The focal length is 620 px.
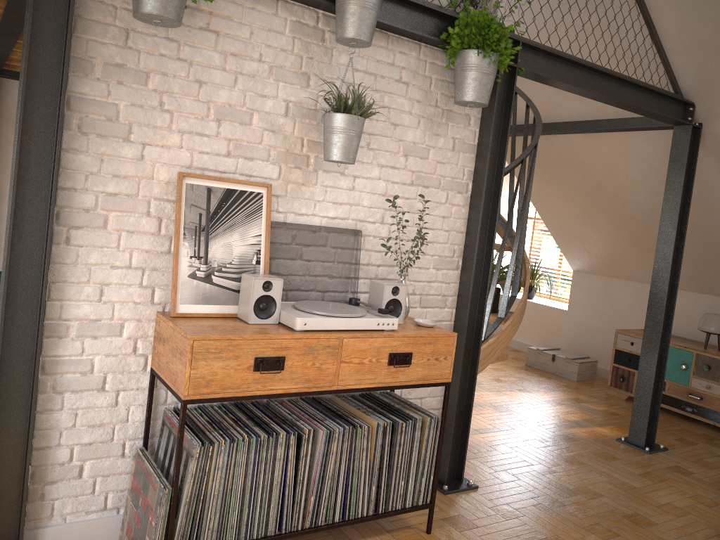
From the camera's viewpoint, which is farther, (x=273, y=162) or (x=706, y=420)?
(x=706, y=420)

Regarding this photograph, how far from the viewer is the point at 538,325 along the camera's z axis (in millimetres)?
7509

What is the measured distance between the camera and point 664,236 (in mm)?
4493

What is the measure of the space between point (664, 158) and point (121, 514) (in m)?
4.52

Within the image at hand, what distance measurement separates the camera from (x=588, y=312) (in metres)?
6.94

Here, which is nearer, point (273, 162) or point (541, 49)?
point (273, 162)

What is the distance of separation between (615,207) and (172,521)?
488 cm

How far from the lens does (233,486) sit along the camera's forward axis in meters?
2.36

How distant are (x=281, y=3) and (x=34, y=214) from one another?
134cm

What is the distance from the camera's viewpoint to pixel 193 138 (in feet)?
8.44

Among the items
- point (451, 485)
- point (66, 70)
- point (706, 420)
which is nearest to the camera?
point (66, 70)

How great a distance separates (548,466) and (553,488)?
0.34 meters

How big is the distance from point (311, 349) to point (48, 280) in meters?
1.02

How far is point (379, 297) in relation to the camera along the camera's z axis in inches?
114

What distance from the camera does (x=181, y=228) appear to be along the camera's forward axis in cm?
251

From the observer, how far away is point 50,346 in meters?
2.37

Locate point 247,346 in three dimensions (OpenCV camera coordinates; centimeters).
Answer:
(-42, 38, 231)

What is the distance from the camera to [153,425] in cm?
262

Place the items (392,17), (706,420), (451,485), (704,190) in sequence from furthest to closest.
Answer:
(706,420)
(704,190)
(451,485)
(392,17)

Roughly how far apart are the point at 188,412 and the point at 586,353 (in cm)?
544

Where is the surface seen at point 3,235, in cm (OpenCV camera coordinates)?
(-365, -9, 638)

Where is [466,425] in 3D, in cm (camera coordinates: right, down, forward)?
(60, 103, 352)

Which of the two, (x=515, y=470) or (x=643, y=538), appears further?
(x=515, y=470)
